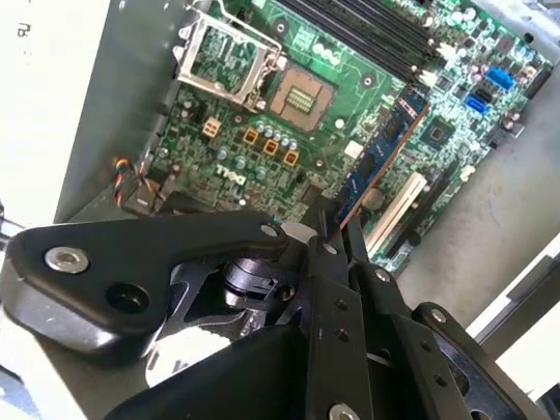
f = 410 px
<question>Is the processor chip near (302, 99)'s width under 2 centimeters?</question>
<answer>nope</answer>
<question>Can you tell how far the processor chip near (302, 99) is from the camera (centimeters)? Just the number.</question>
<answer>32.1</answer>
